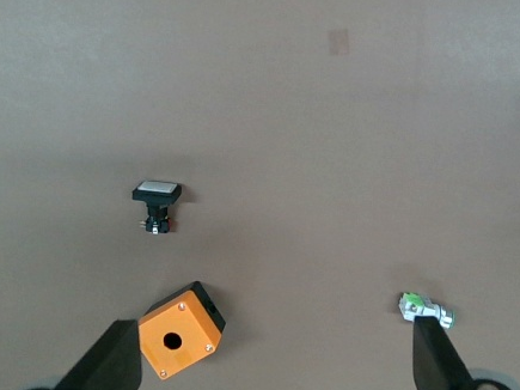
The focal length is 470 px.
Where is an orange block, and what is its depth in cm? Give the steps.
Pixel: (181, 328)
Edges: (162, 302), (198, 360)
Size in the image = √((198 − 162)² + (360 − 302)²) = 68 px
Real size ≈ 8.0 cm
Distance = focal length × real size ÷ size in the image = 470 × 8.0 ÷ 68 = 55.3 cm
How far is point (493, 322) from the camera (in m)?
0.587
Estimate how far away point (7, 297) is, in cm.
60.0
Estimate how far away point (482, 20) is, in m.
0.537
